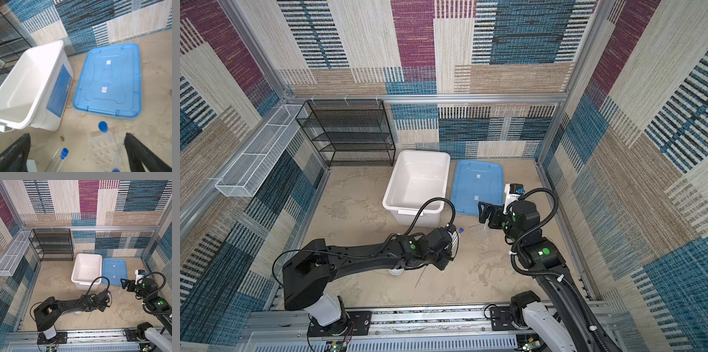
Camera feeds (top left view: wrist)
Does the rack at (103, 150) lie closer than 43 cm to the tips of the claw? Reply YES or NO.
YES
